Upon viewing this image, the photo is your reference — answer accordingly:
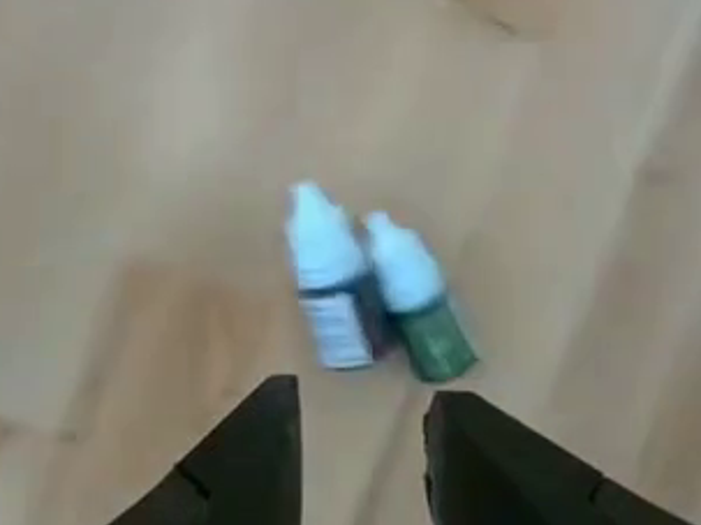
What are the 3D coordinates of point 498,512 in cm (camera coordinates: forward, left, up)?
(7.9, -1.5, -2.6)

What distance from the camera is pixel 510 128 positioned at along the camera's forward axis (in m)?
0.212

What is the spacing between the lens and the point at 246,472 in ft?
0.242

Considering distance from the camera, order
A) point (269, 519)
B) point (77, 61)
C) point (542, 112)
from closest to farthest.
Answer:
point (269, 519), point (77, 61), point (542, 112)

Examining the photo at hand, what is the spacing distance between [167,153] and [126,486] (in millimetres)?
86

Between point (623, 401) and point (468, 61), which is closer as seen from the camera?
point (468, 61)

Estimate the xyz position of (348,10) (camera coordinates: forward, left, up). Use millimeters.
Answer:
(190, 1, 63)

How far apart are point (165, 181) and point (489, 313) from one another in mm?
100

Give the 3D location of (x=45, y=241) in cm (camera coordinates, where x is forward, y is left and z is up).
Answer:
(17.2, 7.2, 0.5)

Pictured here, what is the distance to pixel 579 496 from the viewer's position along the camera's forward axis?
0.238 ft

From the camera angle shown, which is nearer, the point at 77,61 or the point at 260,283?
the point at 77,61

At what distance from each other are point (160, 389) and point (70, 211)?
0.050 m

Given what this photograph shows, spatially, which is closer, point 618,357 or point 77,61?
point 77,61

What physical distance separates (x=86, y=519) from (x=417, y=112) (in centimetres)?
13.6

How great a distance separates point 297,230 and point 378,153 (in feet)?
0.107

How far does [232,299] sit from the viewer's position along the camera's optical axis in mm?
191

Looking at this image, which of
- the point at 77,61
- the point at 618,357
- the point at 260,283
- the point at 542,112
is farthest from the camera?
the point at 618,357

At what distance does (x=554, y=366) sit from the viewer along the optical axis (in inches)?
9.08

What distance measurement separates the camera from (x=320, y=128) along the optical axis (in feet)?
0.629

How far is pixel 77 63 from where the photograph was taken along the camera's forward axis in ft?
0.553

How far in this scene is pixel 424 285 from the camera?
0.192m

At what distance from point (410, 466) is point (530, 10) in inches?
5.20

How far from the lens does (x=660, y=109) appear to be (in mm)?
229
